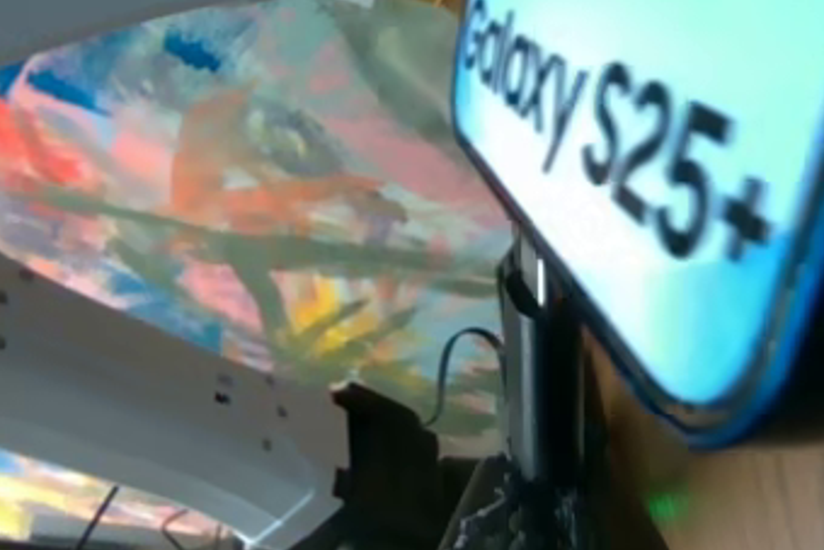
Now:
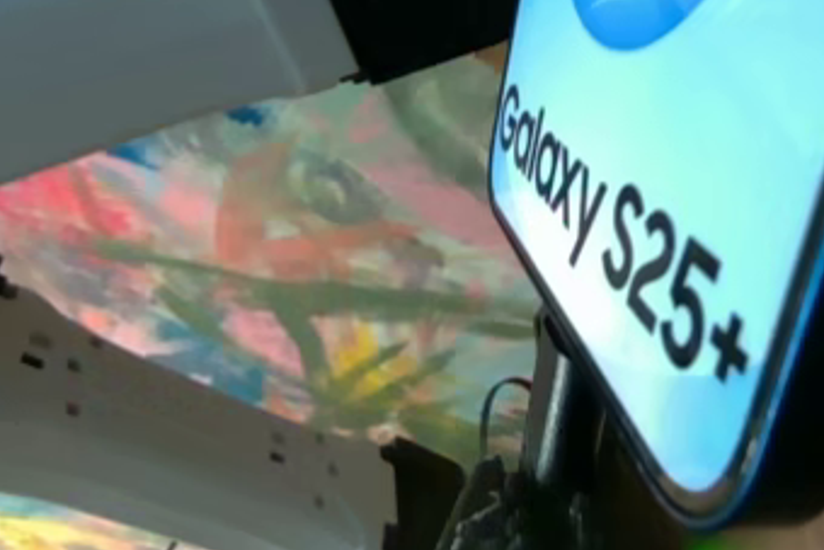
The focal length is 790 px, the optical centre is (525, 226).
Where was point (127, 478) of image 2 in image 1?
[61, 418]
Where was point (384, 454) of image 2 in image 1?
[337, 399]
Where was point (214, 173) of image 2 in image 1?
[168, 120]
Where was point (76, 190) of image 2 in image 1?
[23, 135]
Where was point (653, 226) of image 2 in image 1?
moved
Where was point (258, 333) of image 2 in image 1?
[215, 287]
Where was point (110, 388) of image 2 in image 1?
[43, 324]
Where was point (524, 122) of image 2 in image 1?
moved
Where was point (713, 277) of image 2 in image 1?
moved
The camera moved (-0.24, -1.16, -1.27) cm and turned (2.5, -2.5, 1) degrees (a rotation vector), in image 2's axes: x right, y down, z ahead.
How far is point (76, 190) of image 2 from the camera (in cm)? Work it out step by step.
Match in image 1: (23, 135)
Lens distortion: small
With the camera's turn undone = (23, 135) rotated by (-2.5, 2.5, -1) degrees = (71, 180)
Disparity in y = 180 − 190 = -10 px
Pixels from centre = 180 − 226 = -46 px
Depth = (focal length × move down − pixels from centre × move ahead) ÷ disparity = (790 × (-1.16) − (-46) × (-1.27)) ÷ (-10) = (-916.4 − 58.42) ÷ (-10) = -974.82 ÷ (-10) = 97.5 cm
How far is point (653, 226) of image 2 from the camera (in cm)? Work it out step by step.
Match in image 1: it moved, so can't triangulate
Depth by eye ≈ 7.0 cm
